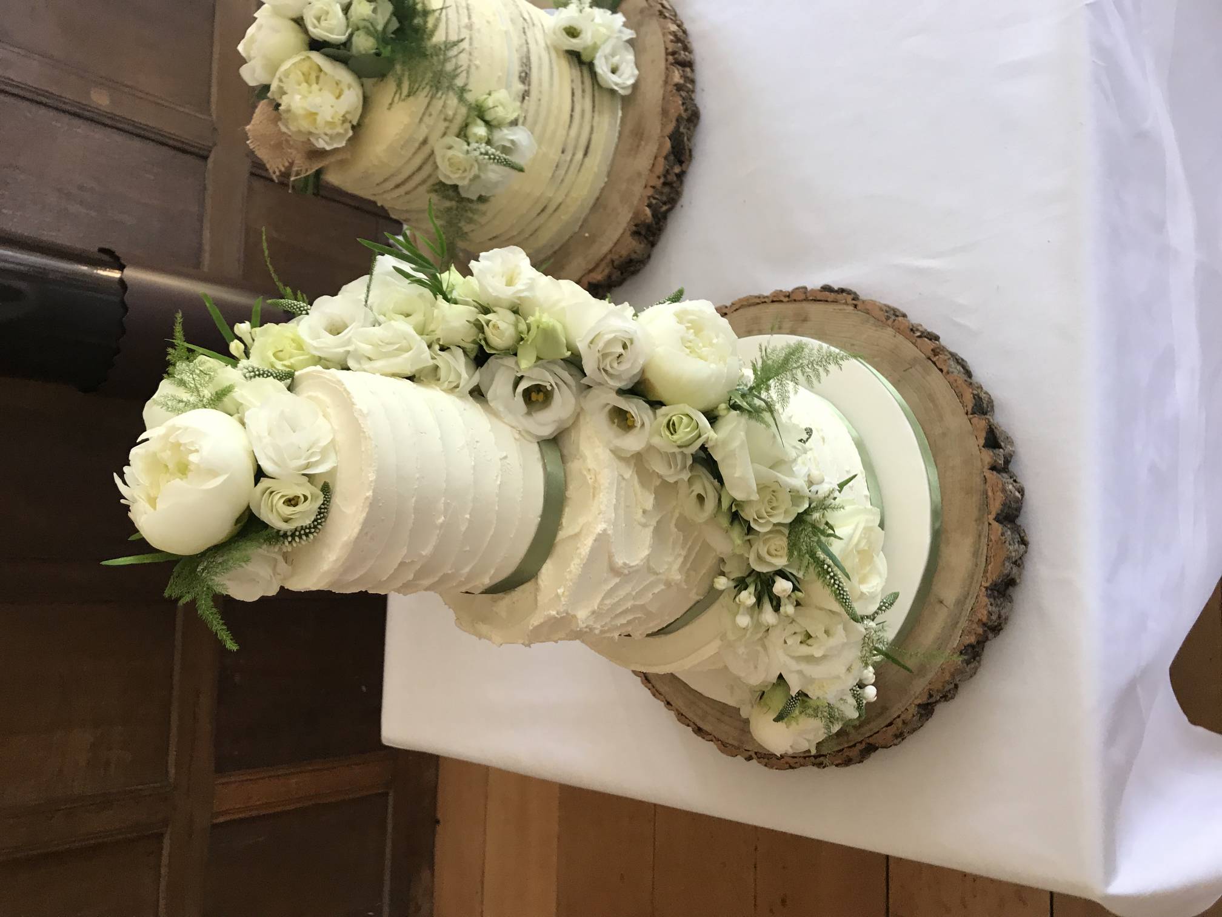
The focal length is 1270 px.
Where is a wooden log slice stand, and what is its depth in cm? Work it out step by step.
Location: (964, 526)
Edges: (865, 757), (921, 328)
Size in the image = √((921 − 865)² + (757 − 328)²) = 433 px
Real size ≈ 34.7 cm
Distance = focal length × real size ÷ size in the image = 1270 × 34.7 ÷ 433 = 101.8 cm
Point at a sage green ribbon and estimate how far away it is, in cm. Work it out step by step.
Location: (544, 522)
Edges: (517, 587), (559, 446)
Size in the image = √((559 − 517)² + (587 − 446)²) = 147 px
Real size ≈ 9.8 cm
Distance = focal length × real size ÷ size in the image = 1270 × 9.8 ÷ 147 = 84.7 cm
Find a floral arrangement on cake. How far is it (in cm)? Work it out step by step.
Location: (534, 383)
Edges: (168, 370), (876, 529)
Size in the image = √((876 − 168)² + (529 − 370)²) = 726 px
Real size ≈ 48.1 cm
Distance = focal length × real size ÷ size in the image = 1270 × 48.1 ÷ 726 = 84.1 cm
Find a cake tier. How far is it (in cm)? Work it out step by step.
Location: (601, 558)
Edges: (494, 641), (677, 497)
Size in the image = √((677 − 494)² + (641 − 497)²) = 233 px
Real size ≈ 15.7 cm
Distance = focal length × real size ÷ size in the image = 1270 × 15.7 ÷ 233 = 85.6 cm
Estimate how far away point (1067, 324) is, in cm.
99.1
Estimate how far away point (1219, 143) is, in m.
1.205
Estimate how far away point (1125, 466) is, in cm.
99.8
